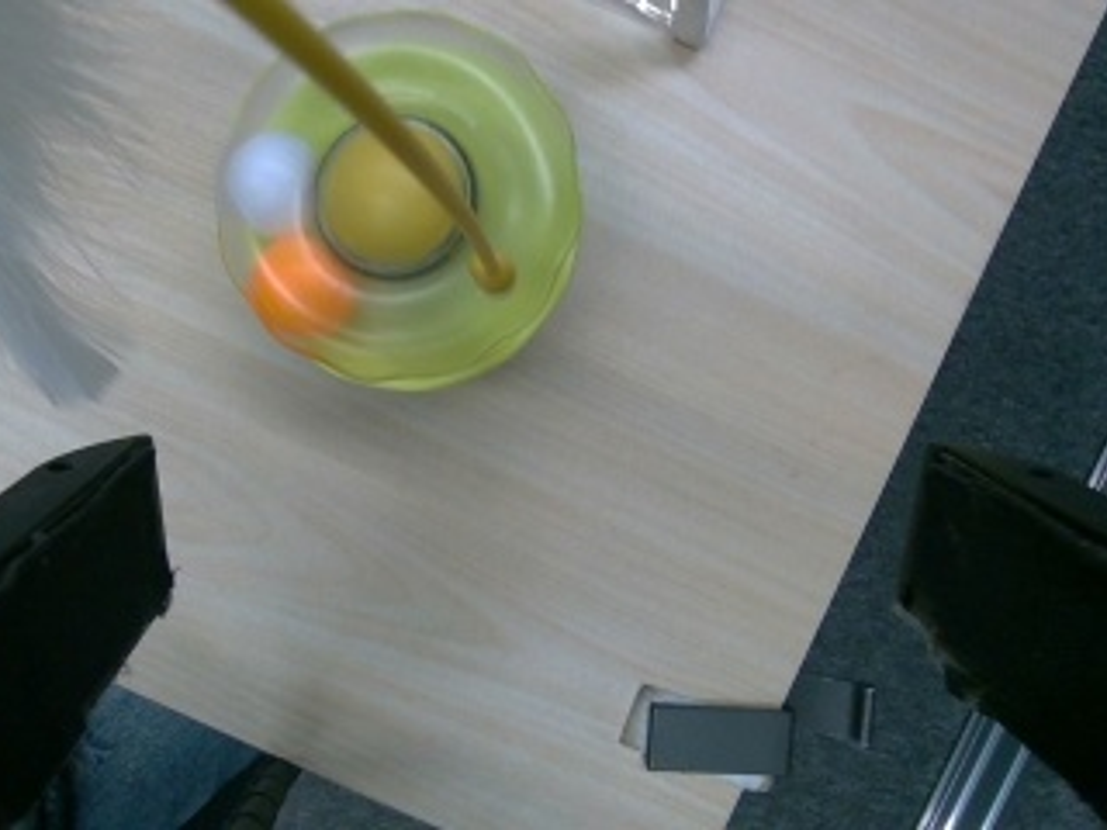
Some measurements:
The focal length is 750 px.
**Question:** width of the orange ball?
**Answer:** Roughly 2.3 centimetres

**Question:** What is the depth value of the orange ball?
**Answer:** Roughly 17.3 centimetres

